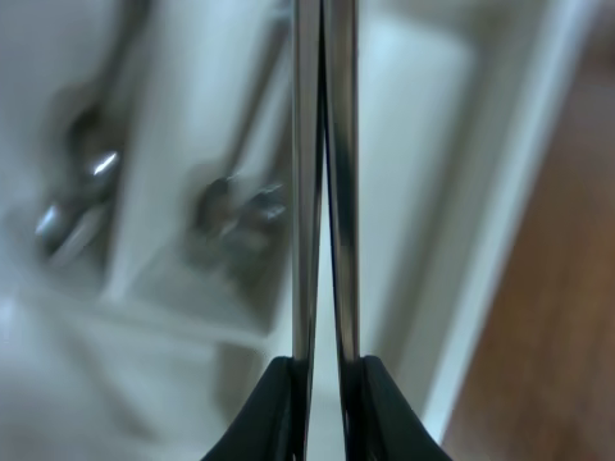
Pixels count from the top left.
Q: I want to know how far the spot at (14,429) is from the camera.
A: 32.2cm
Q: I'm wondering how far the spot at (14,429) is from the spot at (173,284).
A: 17.1cm
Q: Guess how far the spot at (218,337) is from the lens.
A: 30.1cm
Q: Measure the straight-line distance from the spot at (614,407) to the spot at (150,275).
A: 34.7cm
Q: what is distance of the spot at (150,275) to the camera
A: 29.6cm
